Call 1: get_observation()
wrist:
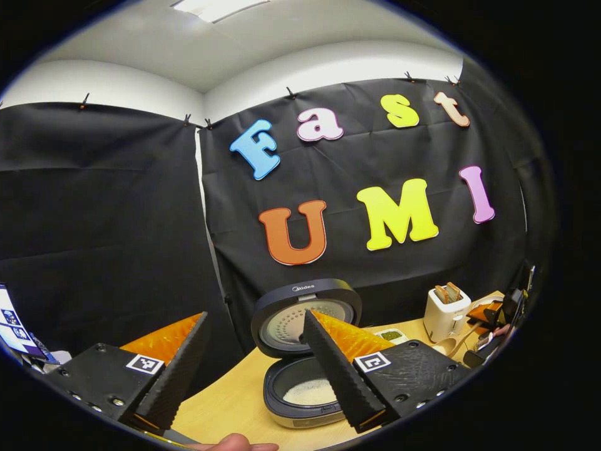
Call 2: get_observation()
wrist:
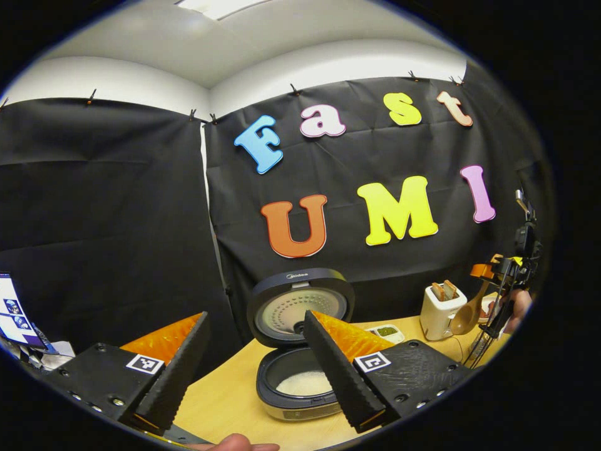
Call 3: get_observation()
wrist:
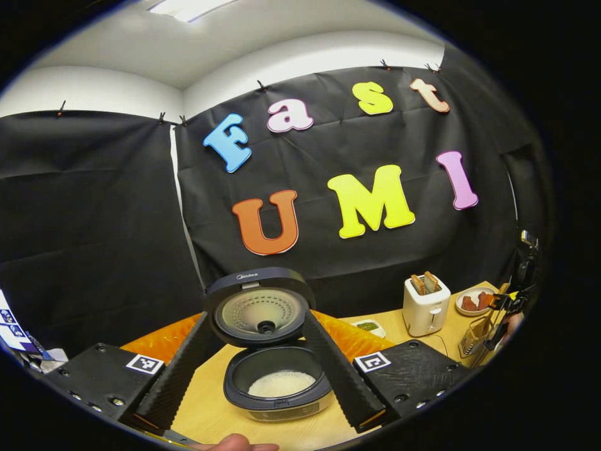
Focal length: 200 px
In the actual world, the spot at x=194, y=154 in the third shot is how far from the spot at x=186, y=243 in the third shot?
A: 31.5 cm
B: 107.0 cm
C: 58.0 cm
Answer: C
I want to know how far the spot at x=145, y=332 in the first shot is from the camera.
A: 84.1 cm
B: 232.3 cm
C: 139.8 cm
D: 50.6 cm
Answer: D
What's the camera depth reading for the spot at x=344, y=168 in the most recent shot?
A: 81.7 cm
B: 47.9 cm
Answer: A
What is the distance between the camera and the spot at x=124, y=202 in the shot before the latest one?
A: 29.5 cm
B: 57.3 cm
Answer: B
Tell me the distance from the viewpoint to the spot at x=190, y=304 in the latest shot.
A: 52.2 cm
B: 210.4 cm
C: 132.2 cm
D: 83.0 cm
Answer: D
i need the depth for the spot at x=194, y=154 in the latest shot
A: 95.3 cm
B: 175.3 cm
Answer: A
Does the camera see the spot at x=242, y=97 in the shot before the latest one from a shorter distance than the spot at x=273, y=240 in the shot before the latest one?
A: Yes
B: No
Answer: B
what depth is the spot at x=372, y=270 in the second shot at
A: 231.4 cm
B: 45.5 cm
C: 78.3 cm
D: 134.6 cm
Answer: C
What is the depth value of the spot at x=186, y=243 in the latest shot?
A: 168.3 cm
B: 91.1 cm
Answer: B
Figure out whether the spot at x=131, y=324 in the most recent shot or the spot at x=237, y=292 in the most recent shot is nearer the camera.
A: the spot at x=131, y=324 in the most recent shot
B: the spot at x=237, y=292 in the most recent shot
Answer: B
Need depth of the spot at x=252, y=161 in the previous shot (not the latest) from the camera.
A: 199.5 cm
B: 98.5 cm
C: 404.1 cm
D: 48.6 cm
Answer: B
